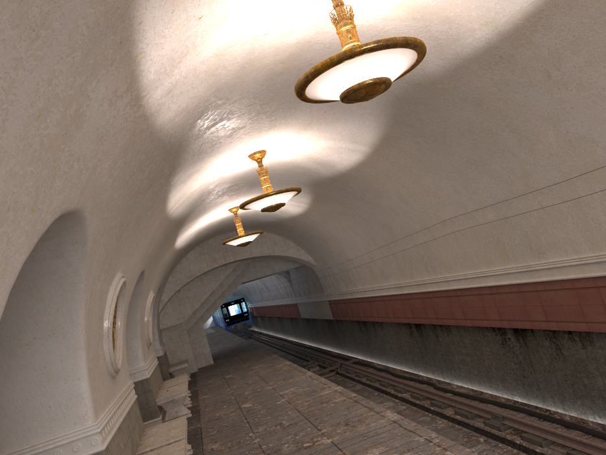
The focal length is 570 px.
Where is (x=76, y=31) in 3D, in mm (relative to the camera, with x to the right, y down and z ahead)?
(-1022, -882, 2607)

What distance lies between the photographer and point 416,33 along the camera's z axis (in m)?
5.41

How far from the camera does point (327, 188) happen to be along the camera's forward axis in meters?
11.6

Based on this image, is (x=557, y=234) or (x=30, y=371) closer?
(x=30, y=371)

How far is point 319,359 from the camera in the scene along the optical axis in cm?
1997

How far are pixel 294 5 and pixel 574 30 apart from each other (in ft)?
7.72

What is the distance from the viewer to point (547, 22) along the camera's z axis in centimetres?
481

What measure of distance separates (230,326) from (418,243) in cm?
3419

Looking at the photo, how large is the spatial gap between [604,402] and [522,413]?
1698mm

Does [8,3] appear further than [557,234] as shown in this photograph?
No

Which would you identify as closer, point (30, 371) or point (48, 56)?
point (48, 56)

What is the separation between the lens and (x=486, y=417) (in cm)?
904

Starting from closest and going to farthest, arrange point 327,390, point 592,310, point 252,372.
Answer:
point 592,310, point 327,390, point 252,372

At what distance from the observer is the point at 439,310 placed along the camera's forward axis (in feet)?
36.1

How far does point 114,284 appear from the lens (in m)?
6.64

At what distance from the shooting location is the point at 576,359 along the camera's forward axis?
7.51m

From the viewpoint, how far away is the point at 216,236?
1814 centimetres

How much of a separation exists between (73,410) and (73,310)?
93 centimetres

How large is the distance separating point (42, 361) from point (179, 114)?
254cm

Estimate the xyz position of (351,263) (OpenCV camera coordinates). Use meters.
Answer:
(1.31, 0.96, 15.31)

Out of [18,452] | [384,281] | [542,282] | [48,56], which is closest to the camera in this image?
[48,56]

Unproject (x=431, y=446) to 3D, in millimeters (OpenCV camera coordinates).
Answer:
(1258, 2144, 5585)

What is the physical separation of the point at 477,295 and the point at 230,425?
4.57 metres
